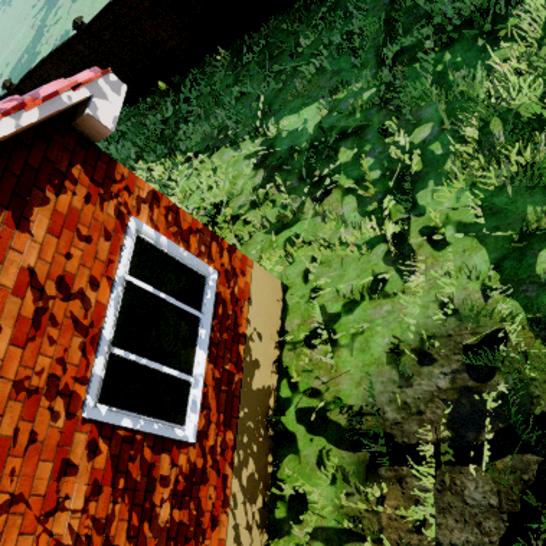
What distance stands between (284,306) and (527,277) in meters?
3.06

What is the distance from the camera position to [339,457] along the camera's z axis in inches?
214

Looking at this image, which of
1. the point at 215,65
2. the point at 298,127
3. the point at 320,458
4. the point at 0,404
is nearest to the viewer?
the point at 0,404

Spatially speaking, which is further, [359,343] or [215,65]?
[215,65]

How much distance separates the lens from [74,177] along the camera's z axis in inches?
163

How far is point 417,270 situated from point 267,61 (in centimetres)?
622

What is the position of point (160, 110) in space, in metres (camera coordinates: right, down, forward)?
(-2.82, -4.05, 11.21)

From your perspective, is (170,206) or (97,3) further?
(97,3)

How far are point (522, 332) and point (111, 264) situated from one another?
419 cm

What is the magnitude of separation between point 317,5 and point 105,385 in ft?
29.2

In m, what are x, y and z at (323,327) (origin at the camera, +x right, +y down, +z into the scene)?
(0.65, 0.72, 6.25)

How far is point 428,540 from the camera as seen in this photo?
463 cm

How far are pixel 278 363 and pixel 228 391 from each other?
1.18 m

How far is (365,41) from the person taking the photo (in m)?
8.24

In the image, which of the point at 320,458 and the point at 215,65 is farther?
the point at 215,65

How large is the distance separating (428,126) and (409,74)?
1.18 meters

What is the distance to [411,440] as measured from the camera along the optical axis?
5.09 meters

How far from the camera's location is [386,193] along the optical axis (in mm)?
6614

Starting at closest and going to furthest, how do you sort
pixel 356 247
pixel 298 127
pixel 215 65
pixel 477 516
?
pixel 477 516, pixel 356 247, pixel 298 127, pixel 215 65

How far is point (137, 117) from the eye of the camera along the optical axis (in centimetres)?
1168

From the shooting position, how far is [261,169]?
8387 millimetres

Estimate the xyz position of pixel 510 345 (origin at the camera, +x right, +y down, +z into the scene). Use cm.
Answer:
(241, 73, 496)

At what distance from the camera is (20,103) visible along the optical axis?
3.49m
